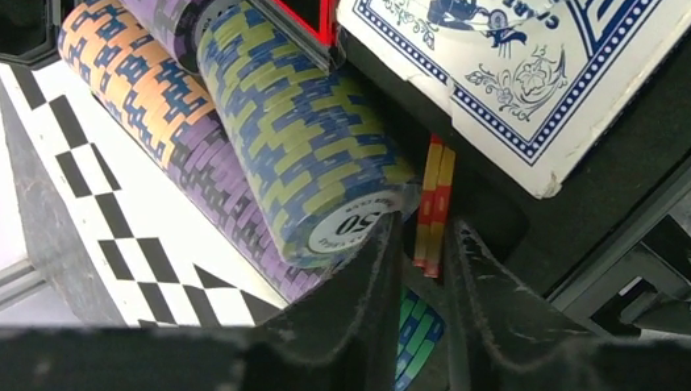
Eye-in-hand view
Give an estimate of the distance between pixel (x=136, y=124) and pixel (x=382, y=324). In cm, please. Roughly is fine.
15 centimeters
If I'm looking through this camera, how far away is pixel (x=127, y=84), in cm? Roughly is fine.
21 centimeters
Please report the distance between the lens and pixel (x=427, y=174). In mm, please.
136 millimeters
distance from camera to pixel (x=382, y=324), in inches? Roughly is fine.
3 inches
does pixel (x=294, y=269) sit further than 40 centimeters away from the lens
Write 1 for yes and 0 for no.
0
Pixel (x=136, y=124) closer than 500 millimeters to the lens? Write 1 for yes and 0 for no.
1
